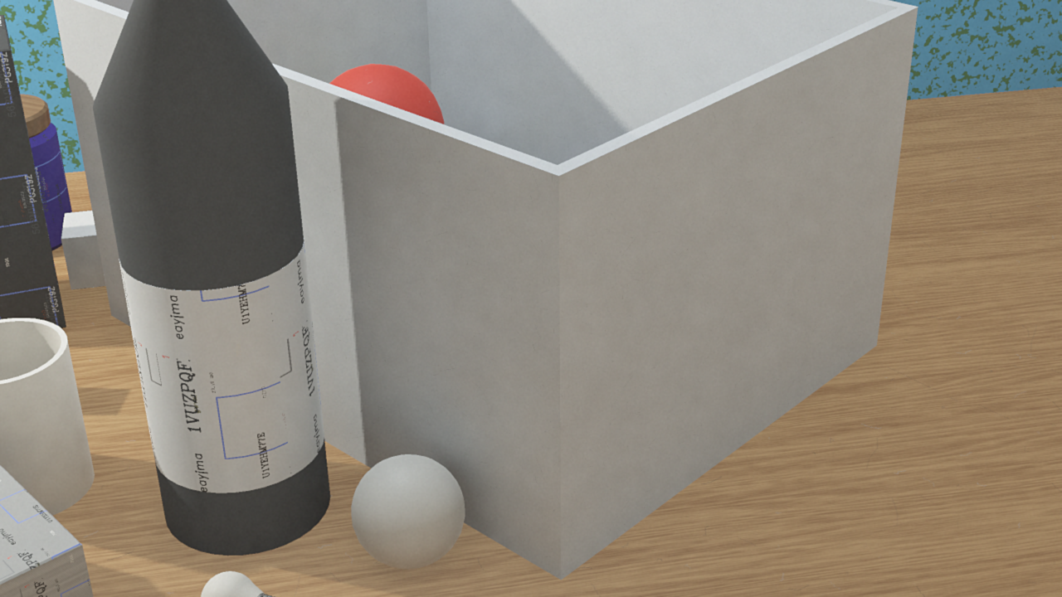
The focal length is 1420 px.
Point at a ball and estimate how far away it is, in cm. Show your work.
Pixel: (407, 512)
Opposite edges: (367, 552), (448, 471)
Size in the image = sqrt((448 - 367)**2 + (552 - 471)**2) = 115 px
Physical size ~ 5.5 cm
Distance from the camera = focal length * physical size / size in the image = 1420 * 5.5 / 115 = 67.9 cm
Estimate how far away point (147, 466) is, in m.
0.80
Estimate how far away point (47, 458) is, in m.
0.74
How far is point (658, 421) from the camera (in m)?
0.73
